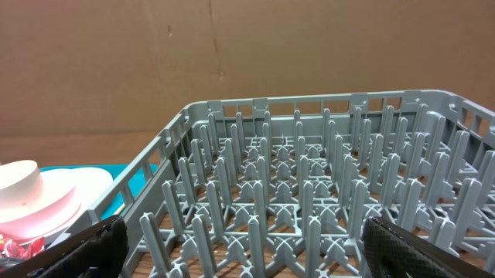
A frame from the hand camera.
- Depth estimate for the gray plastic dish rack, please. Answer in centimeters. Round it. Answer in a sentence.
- The depth of the gray plastic dish rack is 36 cm.
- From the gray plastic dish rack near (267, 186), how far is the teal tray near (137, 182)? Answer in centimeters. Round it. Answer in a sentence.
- The actual distance between the gray plastic dish rack near (267, 186) and the teal tray near (137, 182) is close to 24 cm.
